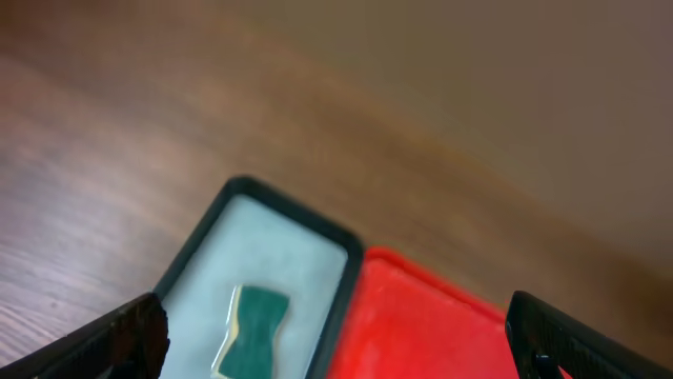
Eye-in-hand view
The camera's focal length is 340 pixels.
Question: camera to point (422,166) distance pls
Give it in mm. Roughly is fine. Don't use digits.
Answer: five hundred eighty-four millimetres

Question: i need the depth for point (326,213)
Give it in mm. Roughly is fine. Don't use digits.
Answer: four hundred seventy-two millimetres

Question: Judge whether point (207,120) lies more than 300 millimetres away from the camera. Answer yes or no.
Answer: yes

